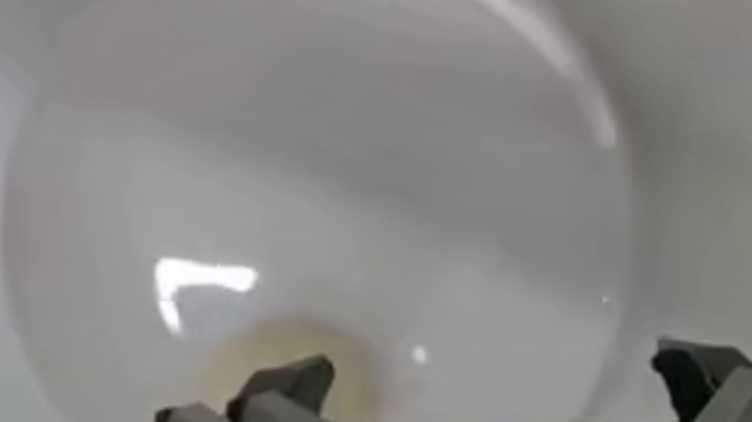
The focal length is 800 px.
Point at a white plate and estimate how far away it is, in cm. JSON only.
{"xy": [321, 174], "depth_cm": 41.4}
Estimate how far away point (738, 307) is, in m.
0.454
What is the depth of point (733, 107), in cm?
45.4
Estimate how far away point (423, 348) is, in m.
0.422
